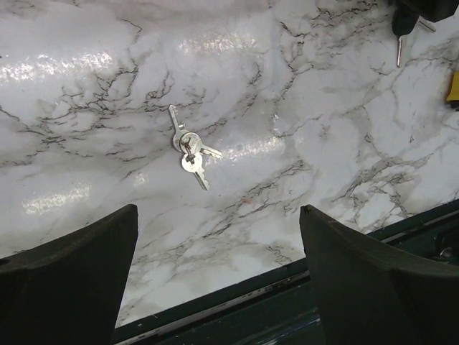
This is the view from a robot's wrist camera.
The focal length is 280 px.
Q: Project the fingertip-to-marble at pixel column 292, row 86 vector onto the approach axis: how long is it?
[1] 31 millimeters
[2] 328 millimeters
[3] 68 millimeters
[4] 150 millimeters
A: [4]
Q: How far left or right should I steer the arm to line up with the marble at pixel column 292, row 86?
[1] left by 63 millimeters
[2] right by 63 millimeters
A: [2]
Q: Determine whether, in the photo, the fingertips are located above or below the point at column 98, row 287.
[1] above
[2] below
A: [1]
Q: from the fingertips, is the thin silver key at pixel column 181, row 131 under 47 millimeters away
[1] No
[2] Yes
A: [1]
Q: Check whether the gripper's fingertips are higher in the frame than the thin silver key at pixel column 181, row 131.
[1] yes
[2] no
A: [2]
